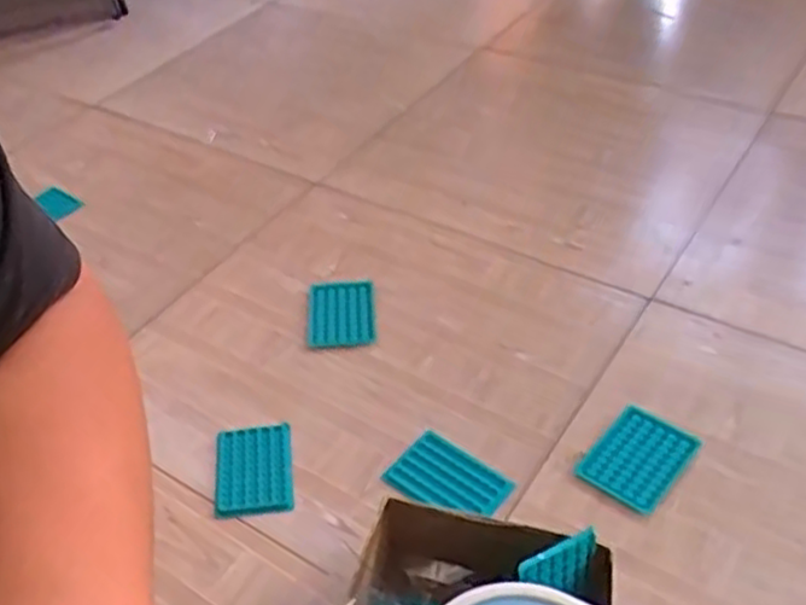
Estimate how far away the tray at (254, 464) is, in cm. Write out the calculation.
Edges: (254, 426), (254, 514)
Real size ≈ 10.8 cm
Size in pixels = 514 - 426 = 88 px
Focal length ≈ 820 px
Distance = focal length * real size / size in pixels = 820 * 10.8 / 88 = 100.6 cm
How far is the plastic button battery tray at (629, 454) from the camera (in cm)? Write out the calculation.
Edges: (601, 435), (677, 481)
Real size ≈ 10.6 cm
Size in pixels = sqrt((677 - 601)^2 + (481 - 435)^2) = 89 px
Distance = focal length * real size / size in pixels = 820 * 10.6 / 89 = 97.7 cm
